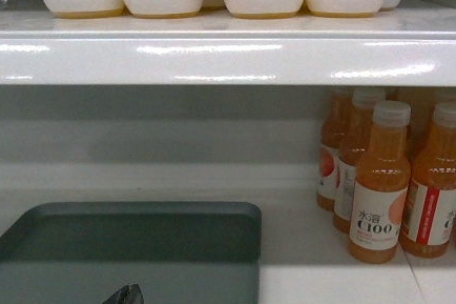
Report fingertip-to-tray range. (in mm) Number only. Answer: 393
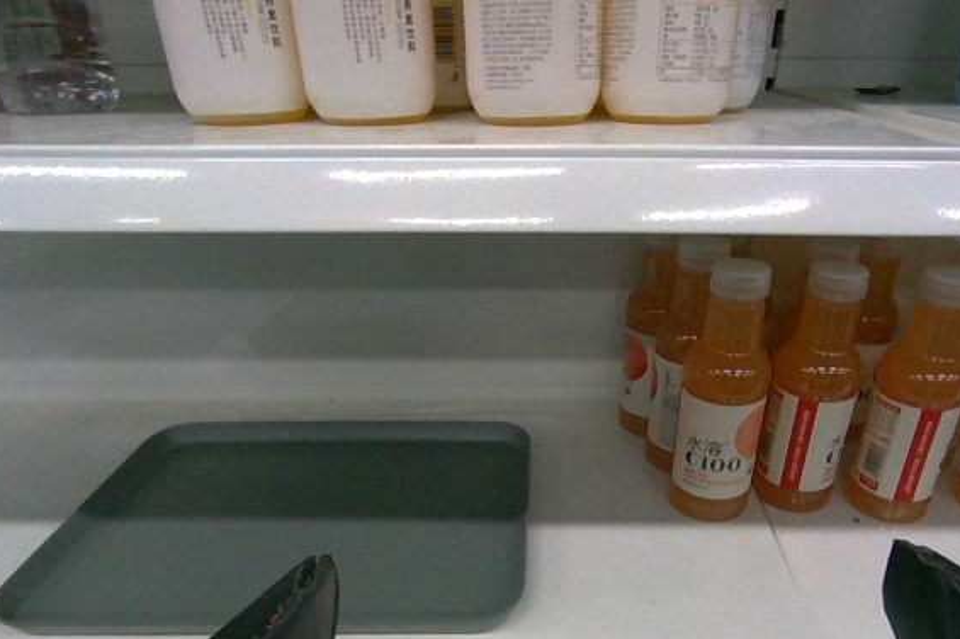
Report fingertip-to-tray range. (in mm) Number only. Answer: 413
